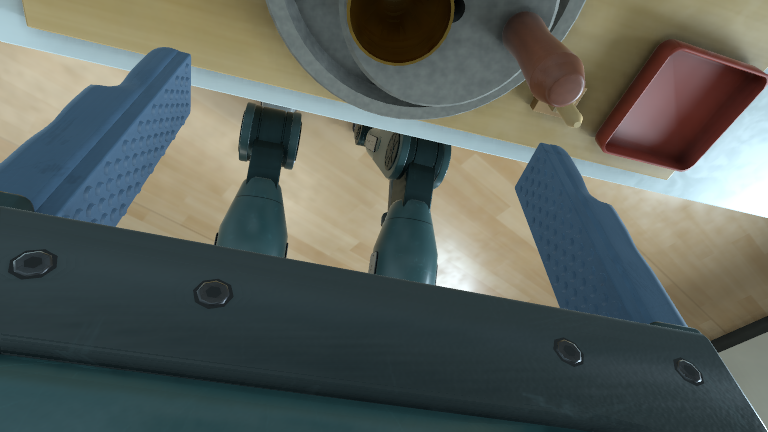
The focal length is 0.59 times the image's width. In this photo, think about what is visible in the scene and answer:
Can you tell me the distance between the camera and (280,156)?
0.780 metres

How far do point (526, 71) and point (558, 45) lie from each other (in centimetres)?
1.8

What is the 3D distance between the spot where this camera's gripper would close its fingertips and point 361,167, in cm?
128.3

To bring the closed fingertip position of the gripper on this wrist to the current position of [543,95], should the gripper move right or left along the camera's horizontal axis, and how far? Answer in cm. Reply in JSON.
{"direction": "right", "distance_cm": 7.9}

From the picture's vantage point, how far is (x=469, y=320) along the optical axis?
6.7 cm

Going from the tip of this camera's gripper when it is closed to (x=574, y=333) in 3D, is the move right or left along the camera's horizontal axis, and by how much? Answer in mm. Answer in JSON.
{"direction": "right", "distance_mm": 34}

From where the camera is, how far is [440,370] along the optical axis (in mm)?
59

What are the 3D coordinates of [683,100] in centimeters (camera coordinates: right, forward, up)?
(28.4, 44.0, 11.0)

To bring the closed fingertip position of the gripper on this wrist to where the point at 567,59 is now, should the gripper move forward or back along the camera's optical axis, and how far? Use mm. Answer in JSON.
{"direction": "forward", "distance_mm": 62}

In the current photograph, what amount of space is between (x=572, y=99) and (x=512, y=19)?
0.069m

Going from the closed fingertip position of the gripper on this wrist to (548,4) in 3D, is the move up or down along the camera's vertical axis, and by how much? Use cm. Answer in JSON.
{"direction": "up", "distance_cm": 8.9}

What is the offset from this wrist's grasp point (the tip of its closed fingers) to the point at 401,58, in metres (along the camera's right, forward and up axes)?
(0.014, 0.094, 0.054)

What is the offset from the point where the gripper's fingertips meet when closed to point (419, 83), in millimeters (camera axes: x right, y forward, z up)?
(26, 135, 53)

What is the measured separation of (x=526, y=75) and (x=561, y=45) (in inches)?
0.80

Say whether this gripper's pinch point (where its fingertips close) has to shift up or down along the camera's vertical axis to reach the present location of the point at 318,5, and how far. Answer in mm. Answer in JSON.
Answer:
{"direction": "up", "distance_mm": 124}

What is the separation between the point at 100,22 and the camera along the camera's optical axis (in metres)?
0.360

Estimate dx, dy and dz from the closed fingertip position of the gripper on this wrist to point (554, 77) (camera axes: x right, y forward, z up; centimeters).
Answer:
(8.2, 6.0, 3.4)

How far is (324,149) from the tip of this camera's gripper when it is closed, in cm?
124.5

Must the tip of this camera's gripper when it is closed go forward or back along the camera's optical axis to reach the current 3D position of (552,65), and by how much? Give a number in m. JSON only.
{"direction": "forward", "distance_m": 0.063}

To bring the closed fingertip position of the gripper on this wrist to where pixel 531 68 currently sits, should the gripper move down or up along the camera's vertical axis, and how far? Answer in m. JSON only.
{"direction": "up", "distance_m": 0.042}
